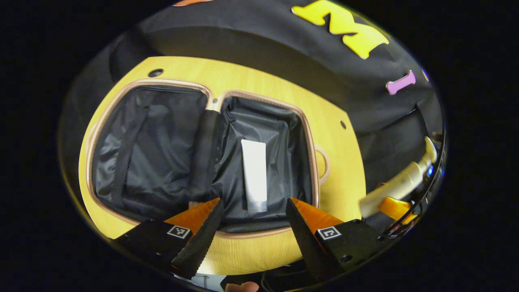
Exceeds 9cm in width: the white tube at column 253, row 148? nope
